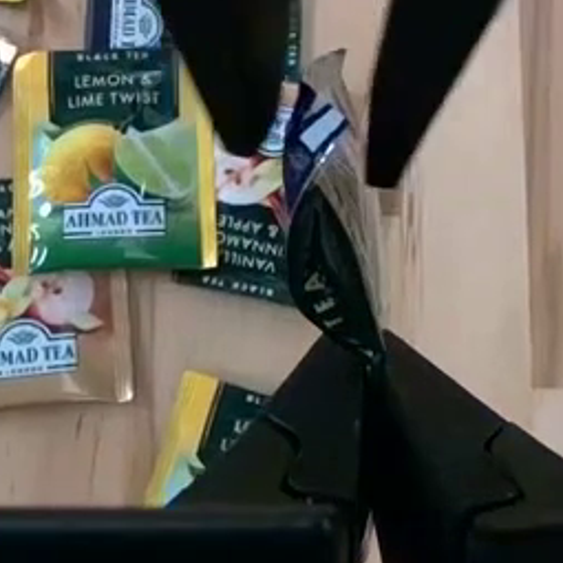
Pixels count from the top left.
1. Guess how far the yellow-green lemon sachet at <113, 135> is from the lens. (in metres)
0.235 metres
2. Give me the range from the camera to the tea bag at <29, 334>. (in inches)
8.9 inches
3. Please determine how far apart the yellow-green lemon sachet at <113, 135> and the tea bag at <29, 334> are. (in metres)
0.069 metres
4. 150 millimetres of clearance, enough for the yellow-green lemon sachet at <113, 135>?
yes
